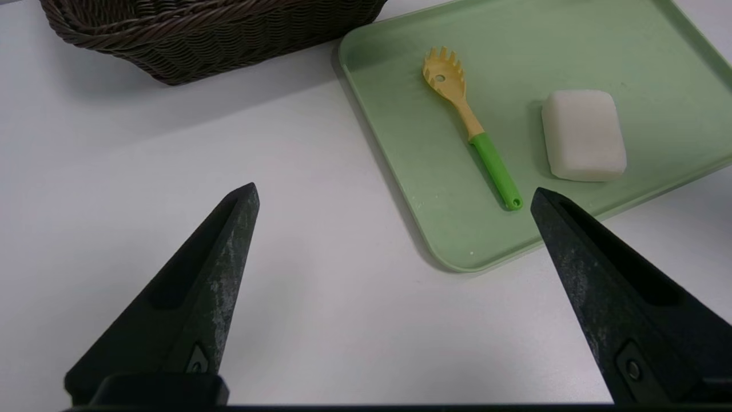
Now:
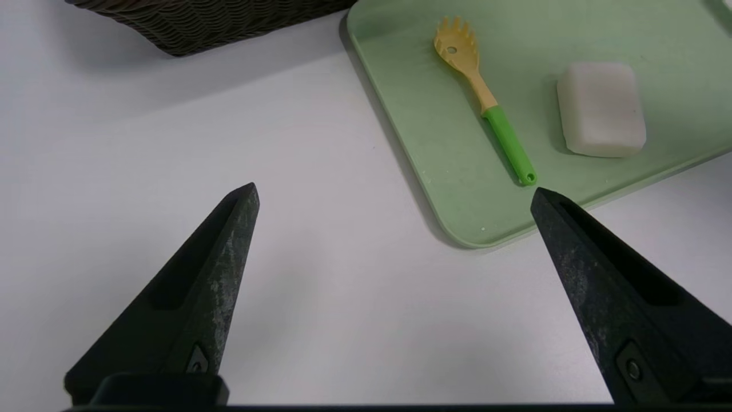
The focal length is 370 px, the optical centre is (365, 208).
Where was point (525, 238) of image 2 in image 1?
[512, 261]
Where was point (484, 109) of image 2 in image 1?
[471, 135]
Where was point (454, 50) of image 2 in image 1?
[442, 78]
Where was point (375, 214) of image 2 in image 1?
[365, 239]
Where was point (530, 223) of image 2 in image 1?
[518, 245]
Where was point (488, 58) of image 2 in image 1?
[474, 85]
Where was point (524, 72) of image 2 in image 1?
[509, 99]
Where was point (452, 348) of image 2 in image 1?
[442, 371]
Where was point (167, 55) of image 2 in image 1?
[163, 84]
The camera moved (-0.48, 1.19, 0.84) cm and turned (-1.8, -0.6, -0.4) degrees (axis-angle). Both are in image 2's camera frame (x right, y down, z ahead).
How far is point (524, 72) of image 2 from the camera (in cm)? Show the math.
In image 1: (509, 99)
Lens distortion: small
Corrected for the turn = (509, 99) rotated by (1.8, 0.6, 0.4) degrees = (516, 87)
Disparity in y = 87 − 72 = 15 px
Pixels from centre = 87 − 208 = -121 px
Depth = (focal length × move down − pixels from centre × move ahead) ÷ disparity = (370 × 1.19 − (-121) × 0.84) ÷ 15 = (440.3 − (-101.64)) ÷ 15 = 541.94 ÷ 15 = 36.1 cm
